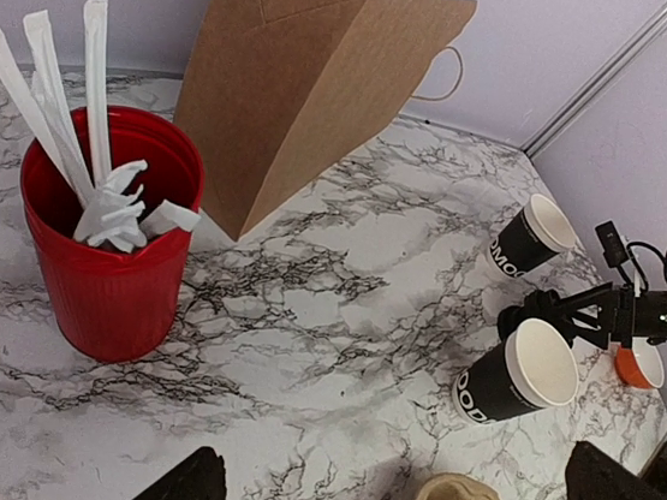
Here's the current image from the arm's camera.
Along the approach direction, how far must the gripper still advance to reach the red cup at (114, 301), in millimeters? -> About 97 mm
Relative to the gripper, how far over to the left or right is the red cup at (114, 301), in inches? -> Left: 6.0 in
